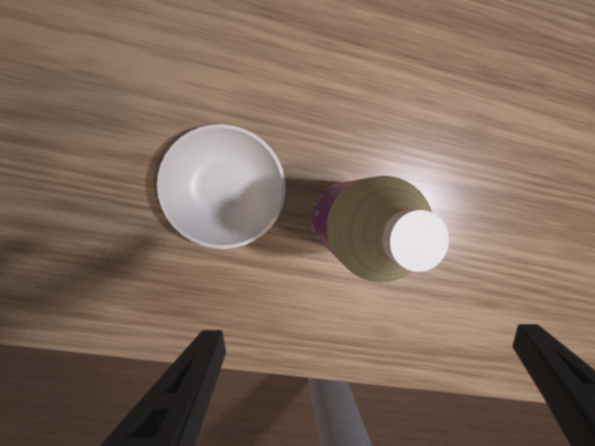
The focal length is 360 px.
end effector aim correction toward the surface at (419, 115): right 8.3cm and up 0.6cm
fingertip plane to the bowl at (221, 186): 25.3cm
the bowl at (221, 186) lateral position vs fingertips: left 11.3cm
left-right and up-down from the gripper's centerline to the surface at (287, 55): left 5.0cm and up 6.3cm
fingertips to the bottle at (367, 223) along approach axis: 11.1cm
